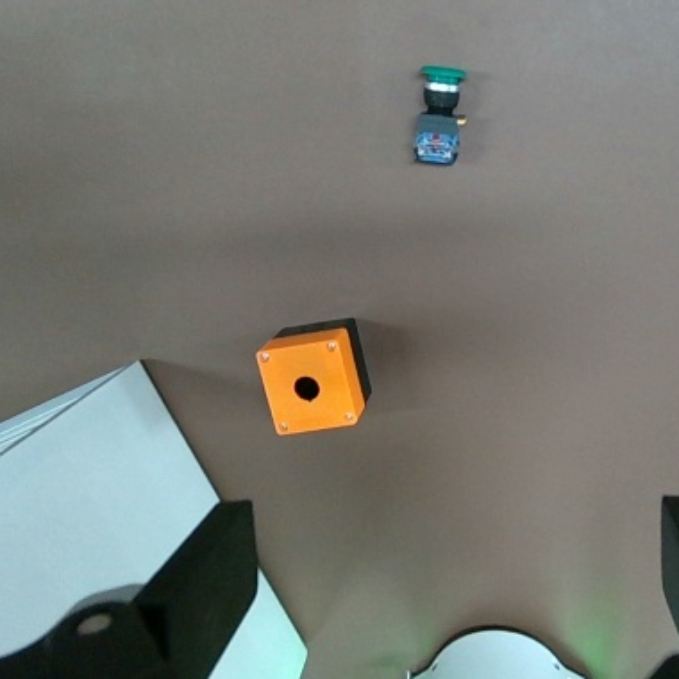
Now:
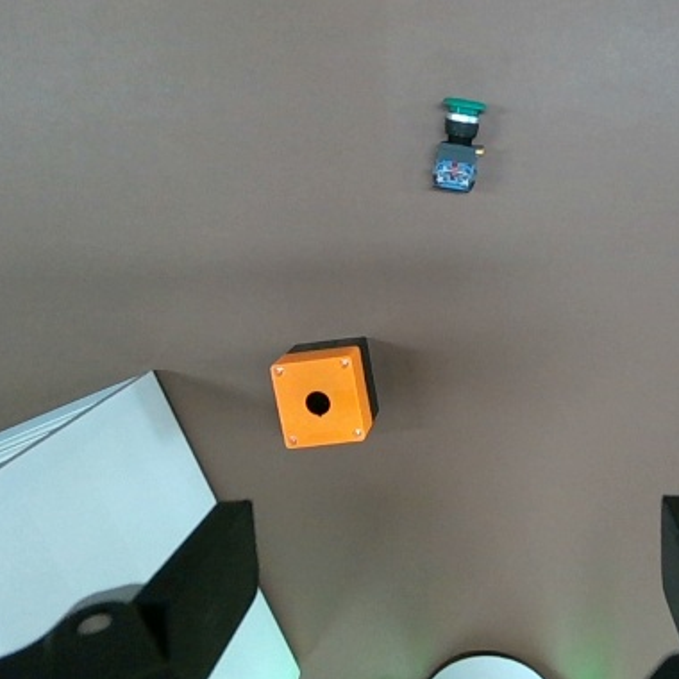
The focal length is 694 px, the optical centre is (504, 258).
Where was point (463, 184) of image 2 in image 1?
[446, 157]
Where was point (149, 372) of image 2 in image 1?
[135, 362]
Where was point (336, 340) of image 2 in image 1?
[324, 322]
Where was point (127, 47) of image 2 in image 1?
[88, 26]
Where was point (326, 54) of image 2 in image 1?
[296, 24]
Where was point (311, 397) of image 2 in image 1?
[300, 383]
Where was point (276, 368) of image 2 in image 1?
[262, 355]
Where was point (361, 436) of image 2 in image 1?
[354, 420]
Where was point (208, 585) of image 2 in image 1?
on the gripper
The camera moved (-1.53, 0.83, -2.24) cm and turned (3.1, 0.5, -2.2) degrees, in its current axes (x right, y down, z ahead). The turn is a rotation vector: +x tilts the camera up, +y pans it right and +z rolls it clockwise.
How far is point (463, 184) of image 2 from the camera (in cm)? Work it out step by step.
Same point in image 1: (446, 157)
Lens distortion: small
Without the rotation = (446, 157) rotated by (-3.1, -0.5, 2.2) degrees = (443, 193)
Disparity in x = 443 - 463 = -20 px
Pixels from centre = 443 - 504 = -61 px
Depth = (focal length · move right - pixels from centre · move ahead) / disparity = (694 · (-1.53) - (-61) · (-2.24)) / (-20) = (-1061.82 - 136.64) / (-20) = -1198.46 / (-20) = 59.9 cm
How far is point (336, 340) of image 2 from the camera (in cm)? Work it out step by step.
Same point in image 1: (324, 322)
Lens distortion: small
Without the rotation = (324, 322) rotated by (-3.1, -0.5, 2.2) degrees = (313, 353)
Disparity in x = 313 - 336 = -23 px
Pixels from centre = 313 - 504 = -191 px
Depth = (focal length · move right - pixels from centre · move ahead) / disparity = (694 · (-1.53) - (-191) · (-2.24)) / (-23) = (-1061.82 - 427.84) / (-23) = -1489.66 / (-23) = 64.8 cm
